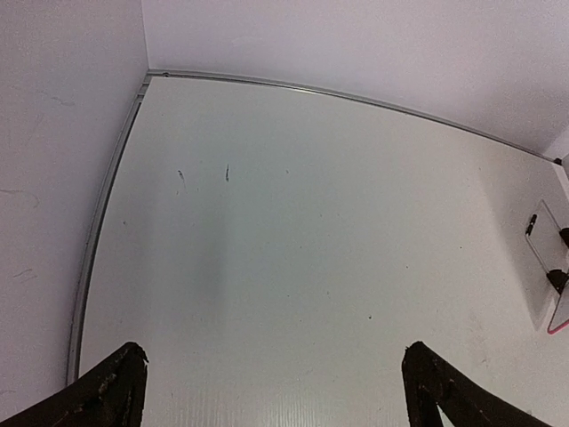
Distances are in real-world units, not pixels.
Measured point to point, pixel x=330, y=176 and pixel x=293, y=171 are five centimetres apart.
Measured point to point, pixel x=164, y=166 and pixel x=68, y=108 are sixteen centimetres apart.
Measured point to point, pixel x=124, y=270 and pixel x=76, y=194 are eleven centimetres apart.
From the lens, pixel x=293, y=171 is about forty-three centimetres away.
